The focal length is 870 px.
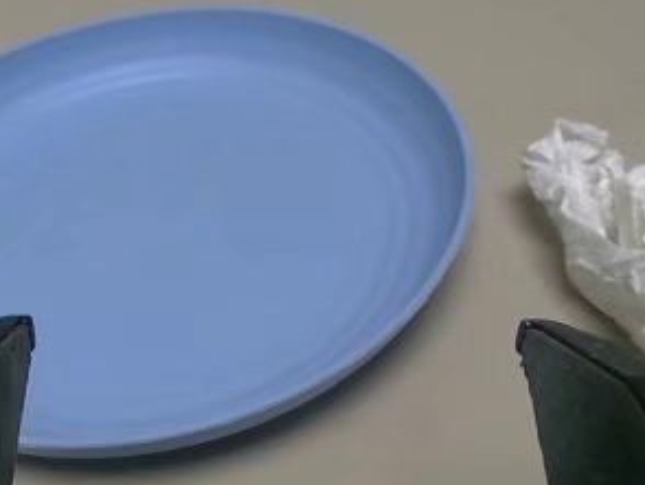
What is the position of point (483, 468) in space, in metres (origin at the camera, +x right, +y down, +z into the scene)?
(0.035, 0.050, 0.196)

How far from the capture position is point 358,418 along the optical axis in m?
0.207

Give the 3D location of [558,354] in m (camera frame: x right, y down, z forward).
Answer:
(0.029, 0.014, 0.114)

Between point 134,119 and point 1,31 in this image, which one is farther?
point 1,31

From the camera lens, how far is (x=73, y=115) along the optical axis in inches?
11.81

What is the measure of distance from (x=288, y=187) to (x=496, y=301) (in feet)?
0.232

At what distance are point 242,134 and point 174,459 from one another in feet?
0.398

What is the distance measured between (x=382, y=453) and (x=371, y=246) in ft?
0.195

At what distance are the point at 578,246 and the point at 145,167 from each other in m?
0.134

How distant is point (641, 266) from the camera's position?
0.208m

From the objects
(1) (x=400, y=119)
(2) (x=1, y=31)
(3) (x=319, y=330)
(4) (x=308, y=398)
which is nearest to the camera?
(4) (x=308, y=398)

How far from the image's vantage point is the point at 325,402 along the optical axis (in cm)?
21.1

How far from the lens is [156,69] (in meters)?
0.313

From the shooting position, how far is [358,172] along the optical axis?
0.262 metres

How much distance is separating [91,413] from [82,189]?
9.3 cm

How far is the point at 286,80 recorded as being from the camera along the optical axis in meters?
0.298

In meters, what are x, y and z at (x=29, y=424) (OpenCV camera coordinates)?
(-0.071, 0.044, 0.201)

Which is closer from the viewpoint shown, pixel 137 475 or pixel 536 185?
pixel 137 475

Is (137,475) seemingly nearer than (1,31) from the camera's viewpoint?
Yes

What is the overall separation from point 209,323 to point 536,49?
0.552 feet

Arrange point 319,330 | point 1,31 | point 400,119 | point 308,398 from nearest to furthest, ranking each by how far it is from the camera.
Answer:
point 308,398 < point 319,330 < point 400,119 < point 1,31

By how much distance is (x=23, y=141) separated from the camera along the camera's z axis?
29.0cm

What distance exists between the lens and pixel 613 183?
22.7cm
